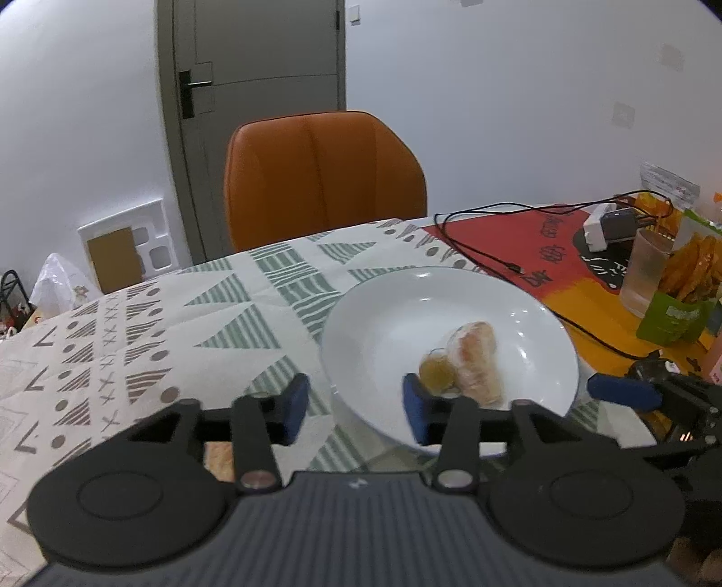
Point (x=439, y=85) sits 0.93 meters from the camera.
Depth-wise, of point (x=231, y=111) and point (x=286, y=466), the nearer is point (x=286, y=466).
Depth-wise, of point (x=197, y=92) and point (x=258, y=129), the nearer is point (x=258, y=129).
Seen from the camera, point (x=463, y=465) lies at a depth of 0.06 meters.
